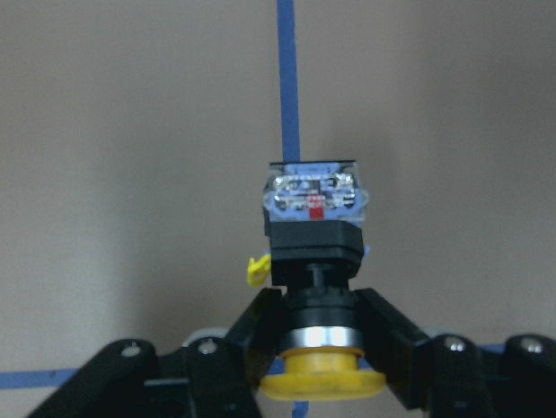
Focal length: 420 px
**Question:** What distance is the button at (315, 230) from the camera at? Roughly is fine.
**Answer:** 0.14 metres.

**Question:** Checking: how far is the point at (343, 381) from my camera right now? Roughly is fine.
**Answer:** 0.12 metres.

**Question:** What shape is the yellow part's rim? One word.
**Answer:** round

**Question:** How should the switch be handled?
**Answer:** grip its body firmly, not too tightly

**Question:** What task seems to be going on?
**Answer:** picking up or moving a push-button switch

